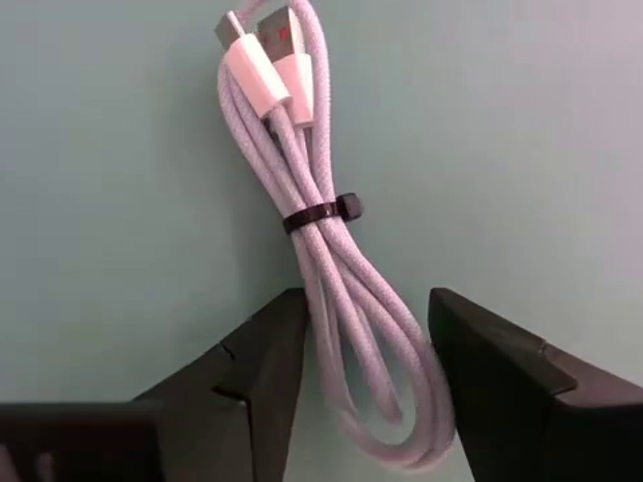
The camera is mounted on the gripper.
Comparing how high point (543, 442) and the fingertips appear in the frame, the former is lower.
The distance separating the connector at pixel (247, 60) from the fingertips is 0.066 metres.
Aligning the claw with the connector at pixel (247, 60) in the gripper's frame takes 0.030 metres left and 0.058 metres up.
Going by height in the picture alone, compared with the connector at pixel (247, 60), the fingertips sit lower.
